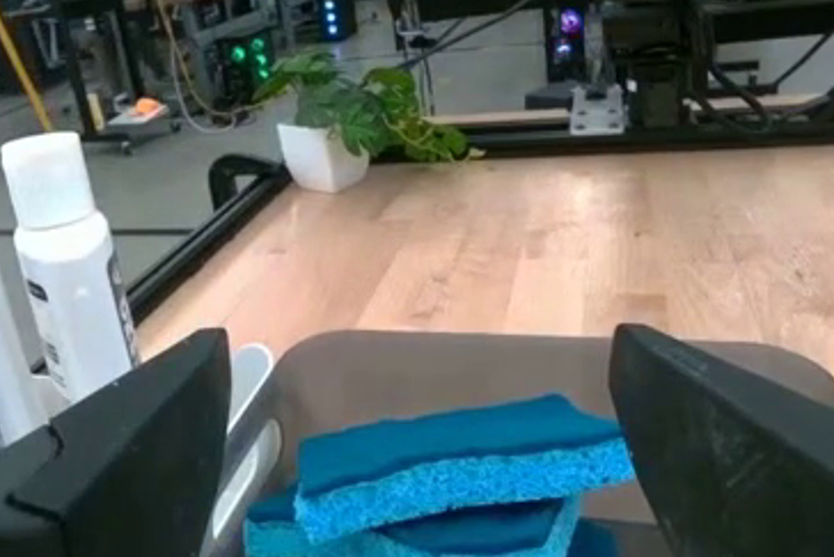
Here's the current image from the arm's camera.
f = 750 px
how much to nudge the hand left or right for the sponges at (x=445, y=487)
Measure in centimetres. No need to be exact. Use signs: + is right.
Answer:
+2
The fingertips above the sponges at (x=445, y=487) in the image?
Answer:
yes
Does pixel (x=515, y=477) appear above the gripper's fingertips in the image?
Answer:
no
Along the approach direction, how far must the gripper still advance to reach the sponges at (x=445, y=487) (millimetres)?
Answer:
89
